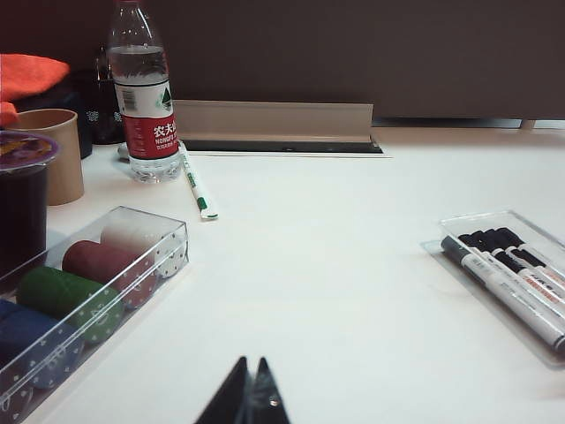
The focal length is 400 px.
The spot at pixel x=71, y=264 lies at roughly 32.2 cm from the camera.
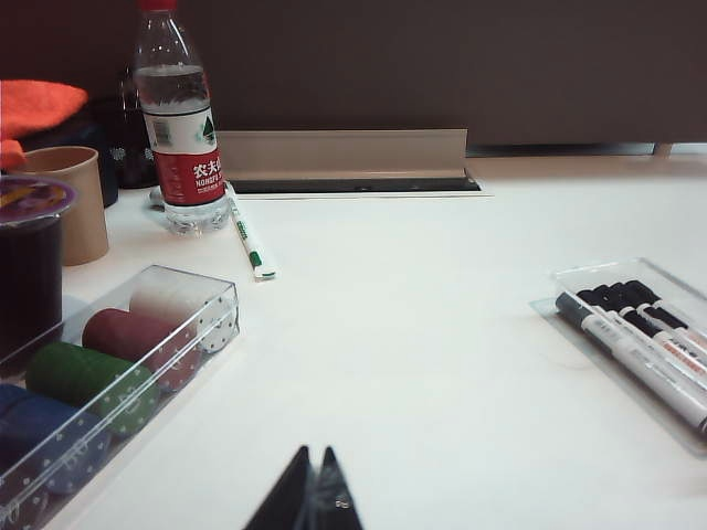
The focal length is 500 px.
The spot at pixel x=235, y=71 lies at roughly 67.3 cm from the camera.
